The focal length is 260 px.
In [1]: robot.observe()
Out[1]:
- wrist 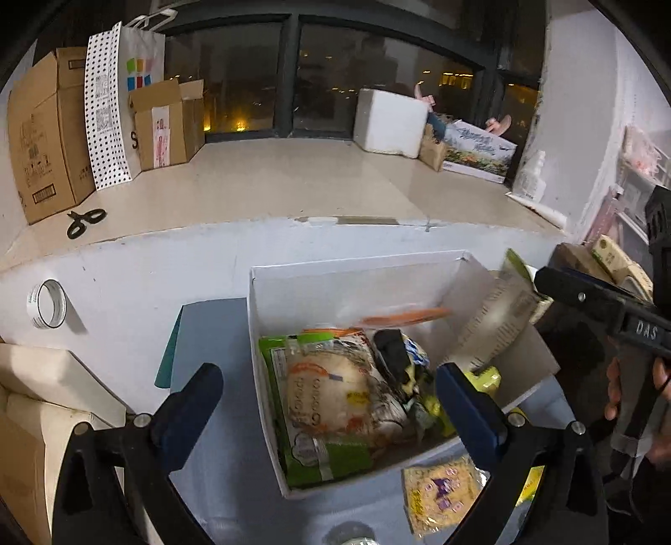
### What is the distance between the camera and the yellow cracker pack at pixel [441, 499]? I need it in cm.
17.7 centimetres

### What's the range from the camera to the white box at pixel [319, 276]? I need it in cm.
27.4 centimetres

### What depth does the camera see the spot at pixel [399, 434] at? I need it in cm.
21.3 centimetres

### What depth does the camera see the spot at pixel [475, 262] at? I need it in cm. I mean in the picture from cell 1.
30.6 centimetres

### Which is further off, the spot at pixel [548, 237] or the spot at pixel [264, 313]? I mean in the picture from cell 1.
the spot at pixel [548, 237]

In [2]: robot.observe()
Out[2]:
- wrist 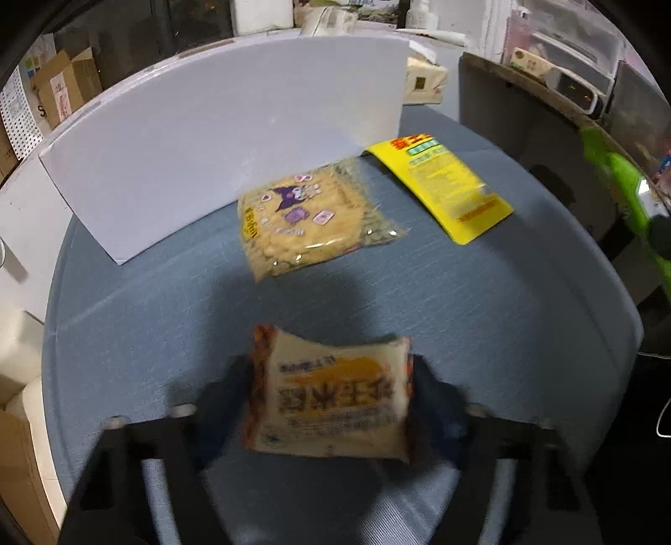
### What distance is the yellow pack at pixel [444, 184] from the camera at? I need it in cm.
17.7 centimetres

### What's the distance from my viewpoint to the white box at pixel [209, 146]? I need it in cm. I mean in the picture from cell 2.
13.6 centimetres

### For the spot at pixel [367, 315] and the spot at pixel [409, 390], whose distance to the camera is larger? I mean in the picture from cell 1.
the spot at pixel [367, 315]

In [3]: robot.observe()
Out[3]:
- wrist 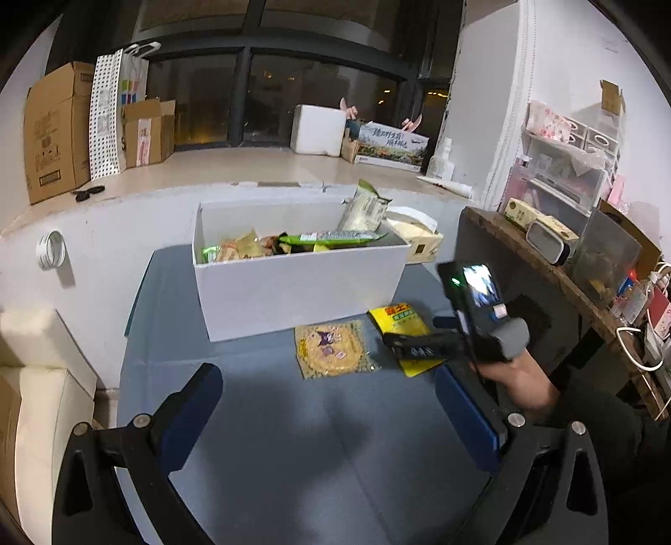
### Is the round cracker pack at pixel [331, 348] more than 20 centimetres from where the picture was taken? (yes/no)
yes

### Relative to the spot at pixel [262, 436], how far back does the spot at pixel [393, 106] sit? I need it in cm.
70.3 centimetres

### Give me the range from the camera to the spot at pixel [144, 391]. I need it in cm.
22.6 centimetres

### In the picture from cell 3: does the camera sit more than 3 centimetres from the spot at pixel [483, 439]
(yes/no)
yes

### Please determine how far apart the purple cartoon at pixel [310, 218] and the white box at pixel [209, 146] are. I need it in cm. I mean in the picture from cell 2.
8.5 centimetres

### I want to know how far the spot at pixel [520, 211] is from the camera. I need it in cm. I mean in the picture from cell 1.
49.6 centimetres

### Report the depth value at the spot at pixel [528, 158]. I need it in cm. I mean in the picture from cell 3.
59.6 centimetres

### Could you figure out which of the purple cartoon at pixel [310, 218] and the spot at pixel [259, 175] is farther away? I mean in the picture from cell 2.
the spot at pixel [259, 175]

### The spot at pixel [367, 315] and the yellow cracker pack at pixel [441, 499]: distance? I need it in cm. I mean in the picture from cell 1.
24.9 centimetres

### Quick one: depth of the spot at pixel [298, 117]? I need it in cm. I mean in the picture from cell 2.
15.3 centimetres

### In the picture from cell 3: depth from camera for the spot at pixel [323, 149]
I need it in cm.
80.3 centimetres

